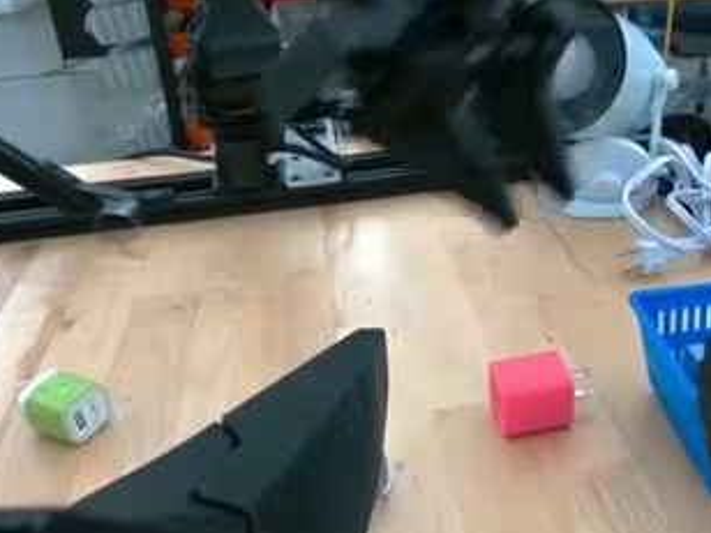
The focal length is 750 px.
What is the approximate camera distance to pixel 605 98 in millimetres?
551

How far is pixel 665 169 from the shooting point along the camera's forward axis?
571 mm

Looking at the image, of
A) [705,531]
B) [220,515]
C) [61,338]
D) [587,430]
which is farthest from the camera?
[61,338]

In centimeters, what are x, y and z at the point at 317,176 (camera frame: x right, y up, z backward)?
(-3.2, 8.3, -69.5)

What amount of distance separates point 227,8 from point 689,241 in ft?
1.297

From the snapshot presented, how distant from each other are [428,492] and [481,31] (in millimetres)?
220

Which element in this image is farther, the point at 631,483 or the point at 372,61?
the point at 631,483

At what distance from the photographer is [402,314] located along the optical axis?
0.516 m

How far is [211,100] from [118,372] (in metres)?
0.245

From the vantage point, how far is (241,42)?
605mm

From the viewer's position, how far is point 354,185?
68.8 centimetres

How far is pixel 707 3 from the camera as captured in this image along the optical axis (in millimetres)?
2685

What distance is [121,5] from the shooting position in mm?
2579

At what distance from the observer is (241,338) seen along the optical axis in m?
0.513

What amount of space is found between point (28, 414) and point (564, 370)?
11.41 inches

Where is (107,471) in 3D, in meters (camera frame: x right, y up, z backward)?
(-0.126, -0.105, -0.415)

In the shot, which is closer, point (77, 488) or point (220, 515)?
point (220, 515)

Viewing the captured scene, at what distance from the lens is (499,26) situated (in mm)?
321

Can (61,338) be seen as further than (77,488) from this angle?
Yes

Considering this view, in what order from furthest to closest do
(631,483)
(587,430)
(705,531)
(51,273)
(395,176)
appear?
(395,176), (51,273), (587,430), (631,483), (705,531)

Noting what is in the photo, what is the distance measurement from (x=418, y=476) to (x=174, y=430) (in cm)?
14.3

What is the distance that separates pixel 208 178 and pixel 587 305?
0.382 meters

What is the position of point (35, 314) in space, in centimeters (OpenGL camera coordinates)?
(-22.2, -3.3, -56.9)
